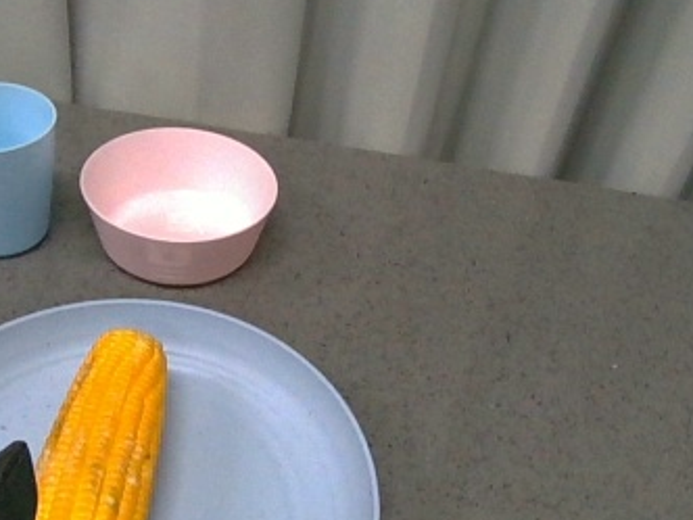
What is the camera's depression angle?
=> 38 degrees
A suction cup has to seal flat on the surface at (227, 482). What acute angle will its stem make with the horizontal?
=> 88 degrees
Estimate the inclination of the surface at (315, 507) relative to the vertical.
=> 67 degrees
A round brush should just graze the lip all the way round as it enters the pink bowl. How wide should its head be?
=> 11 centimetres
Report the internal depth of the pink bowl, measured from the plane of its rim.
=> 4 centimetres
